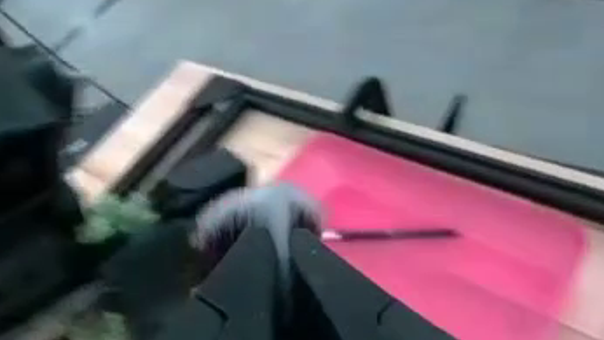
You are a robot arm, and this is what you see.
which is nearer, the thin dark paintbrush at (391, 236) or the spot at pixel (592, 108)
The thin dark paintbrush at (391, 236)

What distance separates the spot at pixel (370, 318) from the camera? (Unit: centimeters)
7.2cm

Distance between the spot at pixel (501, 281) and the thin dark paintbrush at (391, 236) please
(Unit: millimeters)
101mm

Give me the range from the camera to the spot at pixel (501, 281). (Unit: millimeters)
491mm

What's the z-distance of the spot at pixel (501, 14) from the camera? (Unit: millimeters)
2043mm

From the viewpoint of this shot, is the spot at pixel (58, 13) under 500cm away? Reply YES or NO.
YES

